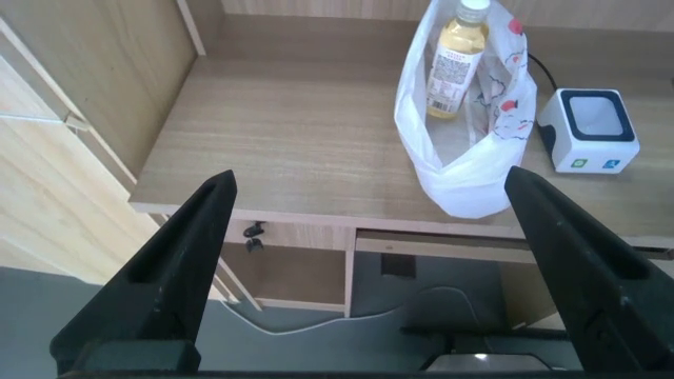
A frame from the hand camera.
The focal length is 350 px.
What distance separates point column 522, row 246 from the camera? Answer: 53.9 cm
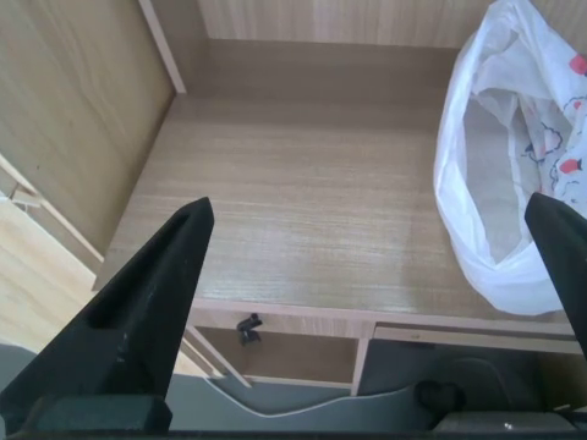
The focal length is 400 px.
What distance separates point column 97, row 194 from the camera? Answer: 51.1 cm
